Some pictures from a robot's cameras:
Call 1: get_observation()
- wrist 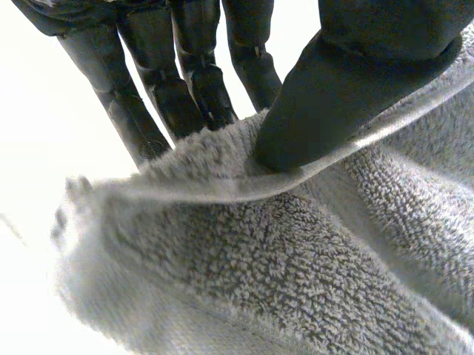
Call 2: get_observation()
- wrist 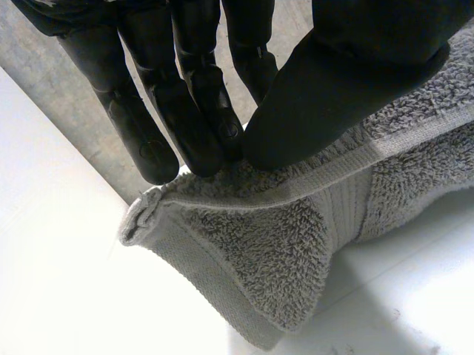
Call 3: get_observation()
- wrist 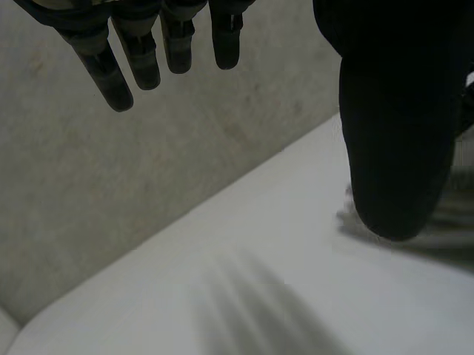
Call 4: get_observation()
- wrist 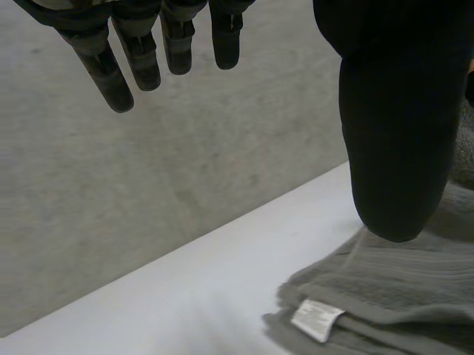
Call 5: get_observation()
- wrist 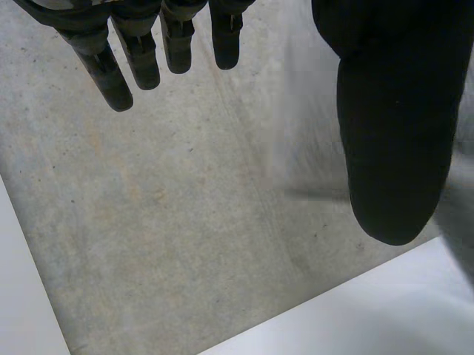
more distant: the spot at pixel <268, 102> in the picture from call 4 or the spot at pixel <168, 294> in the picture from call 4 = the spot at pixel <268, 102> in the picture from call 4
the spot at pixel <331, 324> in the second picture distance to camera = 0.178m
